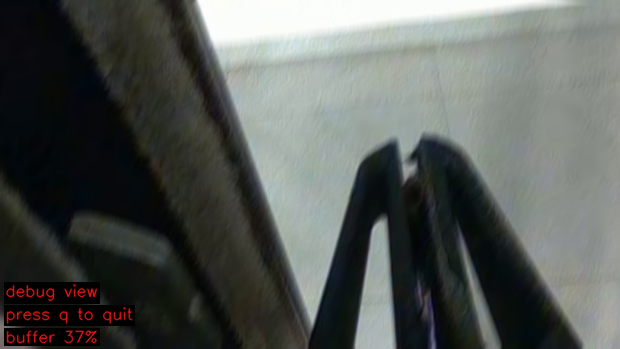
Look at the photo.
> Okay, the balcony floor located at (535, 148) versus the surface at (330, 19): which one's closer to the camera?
The balcony floor located at (535, 148)
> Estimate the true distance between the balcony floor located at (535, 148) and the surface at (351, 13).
Around 0.61 m
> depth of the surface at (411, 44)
Around 1.64 m
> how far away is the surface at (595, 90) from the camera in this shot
Around 1.44 m
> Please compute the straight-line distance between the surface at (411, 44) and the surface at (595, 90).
Around 0.47 m
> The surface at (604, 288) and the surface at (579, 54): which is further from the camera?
The surface at (579, 54)
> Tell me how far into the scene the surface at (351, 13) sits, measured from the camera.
Around 1.67 m
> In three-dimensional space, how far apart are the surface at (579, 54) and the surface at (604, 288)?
Around 0.63 m
